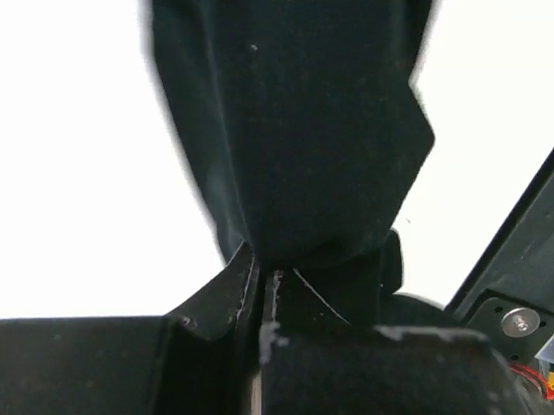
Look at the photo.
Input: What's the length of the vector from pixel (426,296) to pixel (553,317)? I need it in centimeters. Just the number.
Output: 10.4
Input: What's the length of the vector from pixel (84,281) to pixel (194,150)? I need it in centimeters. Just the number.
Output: 17.0
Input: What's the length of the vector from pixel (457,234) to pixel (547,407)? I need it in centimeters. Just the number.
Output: 19.3
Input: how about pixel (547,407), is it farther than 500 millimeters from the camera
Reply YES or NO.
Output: NO
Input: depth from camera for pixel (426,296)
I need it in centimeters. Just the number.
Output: 32.3
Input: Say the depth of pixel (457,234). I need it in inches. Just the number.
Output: 11.7
